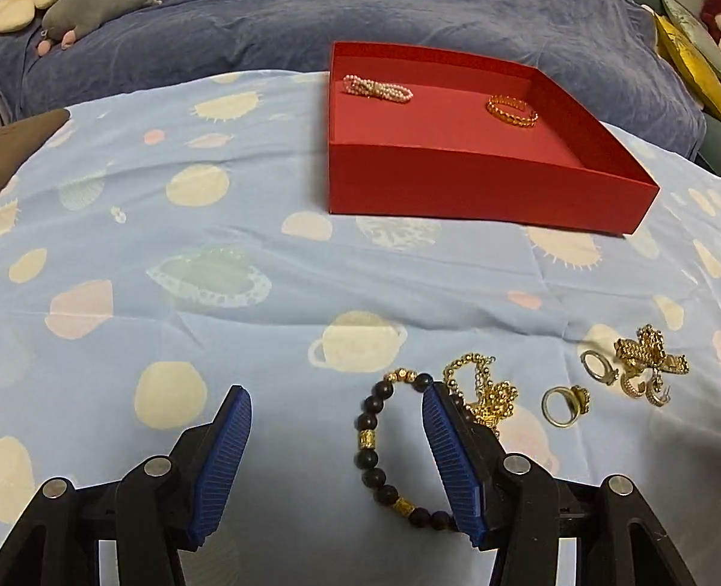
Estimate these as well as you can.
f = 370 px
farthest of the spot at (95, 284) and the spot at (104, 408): spot at (95, 284)
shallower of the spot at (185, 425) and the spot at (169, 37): spot at (185, 425)
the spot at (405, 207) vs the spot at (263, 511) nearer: spot at (263, 511)
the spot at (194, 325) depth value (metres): 0.166
